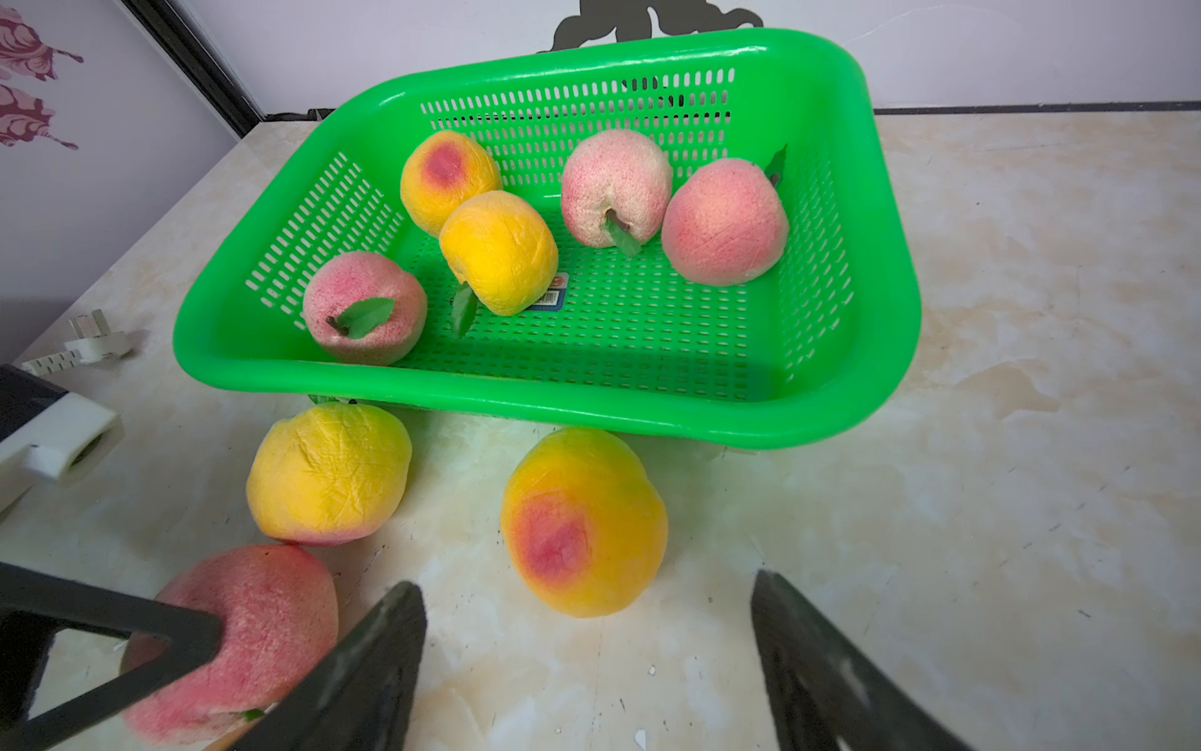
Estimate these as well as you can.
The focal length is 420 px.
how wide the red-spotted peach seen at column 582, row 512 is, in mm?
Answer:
approx. 68 millimetres
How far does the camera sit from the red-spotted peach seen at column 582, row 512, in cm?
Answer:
approx. 17.2 centimetres
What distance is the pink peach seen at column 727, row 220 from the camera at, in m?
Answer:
approx. 0.243 metres
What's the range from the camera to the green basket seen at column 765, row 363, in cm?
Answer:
approx. 26.1 centimetres
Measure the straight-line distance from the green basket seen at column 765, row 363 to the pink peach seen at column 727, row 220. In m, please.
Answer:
approx. 0.084 metres
